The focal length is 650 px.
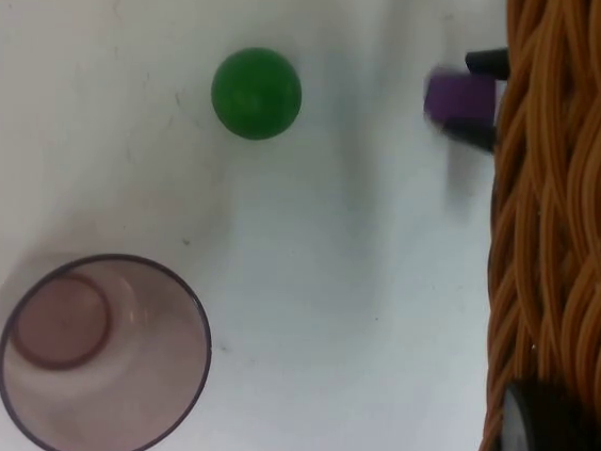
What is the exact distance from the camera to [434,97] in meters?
0.41

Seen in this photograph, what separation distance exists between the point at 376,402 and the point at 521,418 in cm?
28.2

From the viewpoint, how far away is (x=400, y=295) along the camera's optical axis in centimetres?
40.0

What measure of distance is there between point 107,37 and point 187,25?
41 millimetres

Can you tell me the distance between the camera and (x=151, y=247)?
32.7 centimetres

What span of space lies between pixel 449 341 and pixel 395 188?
0.11m

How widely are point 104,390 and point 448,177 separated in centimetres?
24.4

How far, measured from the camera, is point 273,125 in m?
0.32

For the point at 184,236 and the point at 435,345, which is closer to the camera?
the point at 184,236

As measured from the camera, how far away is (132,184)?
32.3 centimetres

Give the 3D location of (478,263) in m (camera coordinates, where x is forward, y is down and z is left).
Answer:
(0.431, 0.025, -0.118)

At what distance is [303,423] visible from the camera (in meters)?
0.37

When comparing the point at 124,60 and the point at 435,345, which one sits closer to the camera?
the point at 124,60

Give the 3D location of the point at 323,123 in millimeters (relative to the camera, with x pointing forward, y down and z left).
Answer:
(376, -59, -13)

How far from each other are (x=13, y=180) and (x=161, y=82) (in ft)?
0.28

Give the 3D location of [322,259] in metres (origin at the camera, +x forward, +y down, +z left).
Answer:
(0.374, 0.020, -0.013)

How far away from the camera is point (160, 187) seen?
32.9cm

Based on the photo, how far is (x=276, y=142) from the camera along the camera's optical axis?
362 millimetres

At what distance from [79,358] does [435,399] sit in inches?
8.69

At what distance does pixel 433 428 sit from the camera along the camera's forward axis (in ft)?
1.35
